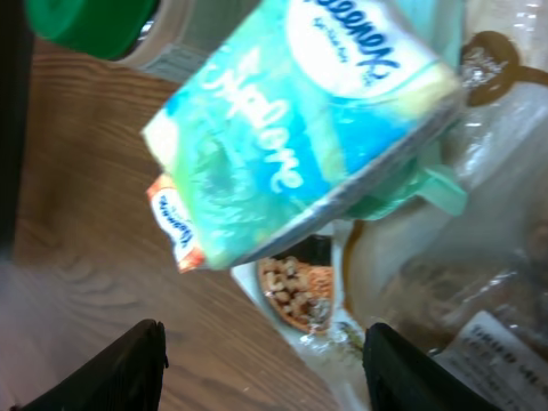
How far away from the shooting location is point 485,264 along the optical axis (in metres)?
0.12

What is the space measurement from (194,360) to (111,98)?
0.633ft

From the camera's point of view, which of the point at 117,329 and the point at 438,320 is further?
the point at 117,329

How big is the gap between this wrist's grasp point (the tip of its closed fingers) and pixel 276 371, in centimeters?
8.6

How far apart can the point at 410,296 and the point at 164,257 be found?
0.15m

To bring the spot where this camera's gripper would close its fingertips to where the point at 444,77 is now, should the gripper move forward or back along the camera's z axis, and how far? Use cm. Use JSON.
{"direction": "back", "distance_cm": 1.9}

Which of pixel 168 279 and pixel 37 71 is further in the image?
pixel 37 71

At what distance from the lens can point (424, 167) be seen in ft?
0.36

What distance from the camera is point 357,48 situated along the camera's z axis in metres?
0.08

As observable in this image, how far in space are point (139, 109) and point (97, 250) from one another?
112mm

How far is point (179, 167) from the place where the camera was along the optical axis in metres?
0.10

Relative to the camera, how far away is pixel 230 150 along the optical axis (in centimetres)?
9.4

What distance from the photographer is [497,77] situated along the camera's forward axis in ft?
0.38

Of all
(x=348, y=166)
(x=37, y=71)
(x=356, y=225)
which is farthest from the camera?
(x=37, y=71)

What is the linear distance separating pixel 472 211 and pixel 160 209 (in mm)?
133

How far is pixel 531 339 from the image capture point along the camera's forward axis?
11.3cm

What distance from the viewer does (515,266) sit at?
11.7 centimetres

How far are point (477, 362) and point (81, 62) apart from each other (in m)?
0.34

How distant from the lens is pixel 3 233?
0.39 m

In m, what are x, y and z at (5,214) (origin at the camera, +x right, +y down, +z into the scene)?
(-0.287, 0.009, 0.387)

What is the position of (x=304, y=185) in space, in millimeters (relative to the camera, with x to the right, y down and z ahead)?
(7, -5, 88)

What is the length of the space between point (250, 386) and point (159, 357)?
0.10m

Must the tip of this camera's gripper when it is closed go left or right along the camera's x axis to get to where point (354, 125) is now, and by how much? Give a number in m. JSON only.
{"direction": "right", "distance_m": 0.019}

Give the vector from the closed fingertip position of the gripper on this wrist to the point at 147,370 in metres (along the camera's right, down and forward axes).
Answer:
(-0.026, 0.003, -0.013)

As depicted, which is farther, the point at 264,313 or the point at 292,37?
the point at 264,313

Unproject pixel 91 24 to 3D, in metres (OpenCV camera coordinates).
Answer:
(-0.064, -0.063, 0.127)

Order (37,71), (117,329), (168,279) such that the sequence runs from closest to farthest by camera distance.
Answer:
(168,279), (117,329), (37,71)
